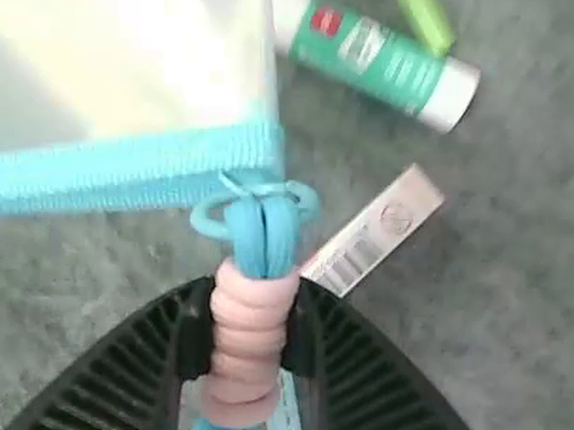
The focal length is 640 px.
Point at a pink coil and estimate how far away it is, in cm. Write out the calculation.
Pixel: (250, 309)
Endpoints: (214, 339), (280, 351)
Apparent size = √((280 - 214)² + (351 - 339)²) = 67 px
True size ≈ 1.3 cm
Depth = focal length · true size / apparent size = 640 · 1.3 / 67 = 12.4 cm
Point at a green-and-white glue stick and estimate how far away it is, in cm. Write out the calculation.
Pixel: (320, 33)
Endpoints: (350, 83), (378, 25)
Apparent size = √((378 - 350)² + (83 - 25)²) = 64 px
True size ≈ 2.2 cm
Depth = focal length · true size / apparent size = 640 · 2.2 / 64 = 22.0 cm
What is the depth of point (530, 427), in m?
0.219
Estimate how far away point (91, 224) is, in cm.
21.9
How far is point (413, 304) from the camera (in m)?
0.222
